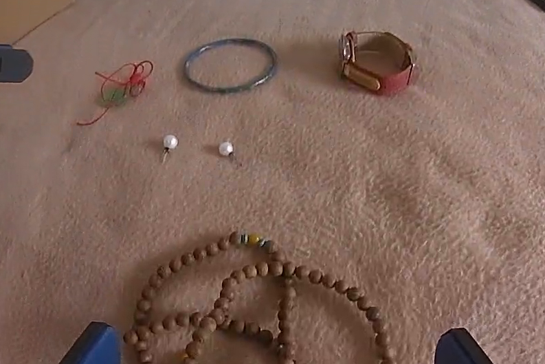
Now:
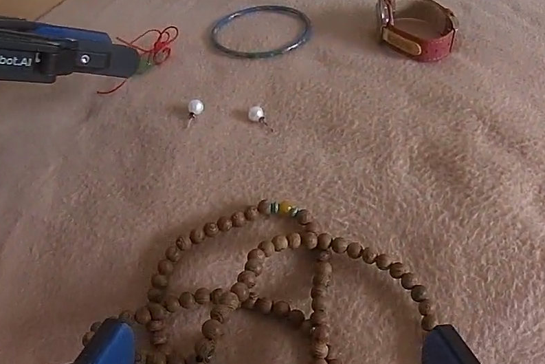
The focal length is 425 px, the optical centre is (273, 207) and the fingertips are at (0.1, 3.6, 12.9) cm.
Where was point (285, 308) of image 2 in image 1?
[255, 329]
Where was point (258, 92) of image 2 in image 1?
[228, 127]
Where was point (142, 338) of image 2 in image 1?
[131, 358]
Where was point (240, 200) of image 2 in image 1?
[214, 231]
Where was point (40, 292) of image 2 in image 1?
[34, 316]
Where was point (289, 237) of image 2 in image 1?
[258, 266]
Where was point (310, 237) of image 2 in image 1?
[277, 265]
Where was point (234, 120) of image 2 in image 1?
[206, 155]
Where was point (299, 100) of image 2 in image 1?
[266, 135]
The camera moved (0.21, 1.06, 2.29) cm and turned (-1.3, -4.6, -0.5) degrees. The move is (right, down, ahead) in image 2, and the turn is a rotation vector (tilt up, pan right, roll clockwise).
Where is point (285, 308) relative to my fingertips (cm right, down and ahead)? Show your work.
Match in image 1: (255, 329)
Lens distortion: too large to triangulate
Depth ≈ 16.0 cm
Right of the camera = (x − centre x) × depth ÷ focal length = (285 − 273) × 16.0 ÷ 425 = 0.5 cm
Down from the camera = (y − centre y) × depth ÷ focal length = (308 − 207) × 16.0 ÷ 425 = 3.8 cm
Offset = (right, down, depth) − fingertips = (0.5, 3.8, 16.0) − (0.1, 3.6, 12.9) = (0.4, 0.2, 3.1) cm
Would closing now pinch that exact spot? no
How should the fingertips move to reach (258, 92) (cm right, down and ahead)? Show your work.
Match in image 1: (228, 127)
Lens distortion: too large to triangulate
Depth ≈ 24.2 cm
Right of the camera ≈ -0.9 cm
Down from the camera ≈ -6.7 cm
Offset = (right, down, depth) − fingertips = (-0.9, -6.7, 24.2) − (0.1, 3.6, 12.9) = (-1.0, -10.3, 11.3) cm
Would closing now pinch that exact spot? no
